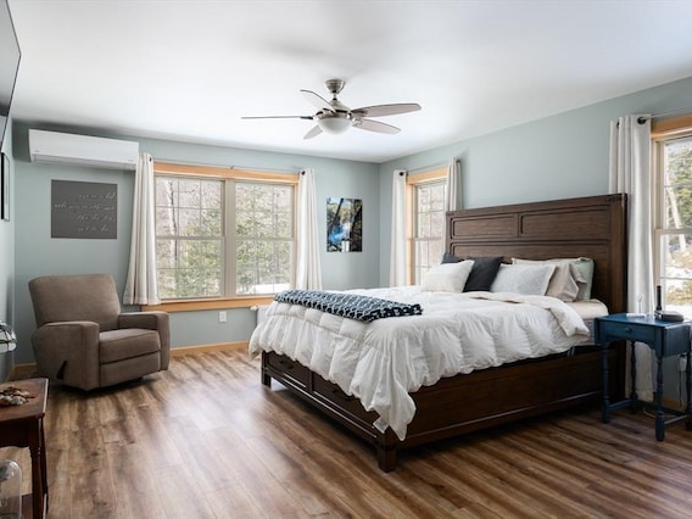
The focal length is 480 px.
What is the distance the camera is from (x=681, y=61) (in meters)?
3.07

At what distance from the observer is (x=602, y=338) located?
3.27 m

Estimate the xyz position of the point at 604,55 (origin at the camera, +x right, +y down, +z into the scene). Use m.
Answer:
(1.65, -1.30, 2.99)

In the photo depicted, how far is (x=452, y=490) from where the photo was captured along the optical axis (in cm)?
237

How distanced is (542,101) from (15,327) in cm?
532

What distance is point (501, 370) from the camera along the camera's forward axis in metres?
3.00

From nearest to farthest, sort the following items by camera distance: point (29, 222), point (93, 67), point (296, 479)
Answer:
point (296, 479) → point (93, 67) → point (29, 222)

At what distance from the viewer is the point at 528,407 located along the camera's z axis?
10.3 ft

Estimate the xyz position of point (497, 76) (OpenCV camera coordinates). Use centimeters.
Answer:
(109, -131, 338)

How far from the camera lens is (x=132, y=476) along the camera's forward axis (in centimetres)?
255

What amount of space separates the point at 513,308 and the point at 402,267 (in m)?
3.01

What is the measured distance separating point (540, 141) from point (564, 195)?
596 mm

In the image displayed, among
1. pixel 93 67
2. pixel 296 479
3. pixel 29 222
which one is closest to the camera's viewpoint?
pixel 296 479

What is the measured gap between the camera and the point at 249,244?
5981mm

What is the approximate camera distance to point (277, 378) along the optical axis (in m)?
3.97

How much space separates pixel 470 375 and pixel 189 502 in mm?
1676

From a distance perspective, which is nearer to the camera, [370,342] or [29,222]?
[370,342]

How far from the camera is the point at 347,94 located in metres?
3.81

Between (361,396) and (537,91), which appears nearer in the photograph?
(361,396)

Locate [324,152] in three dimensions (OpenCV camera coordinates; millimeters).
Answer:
(-267, -1353, 6067)

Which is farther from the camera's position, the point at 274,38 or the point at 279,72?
the point at 279,72

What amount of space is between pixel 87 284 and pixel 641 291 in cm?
485

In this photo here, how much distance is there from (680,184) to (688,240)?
426 millimetres
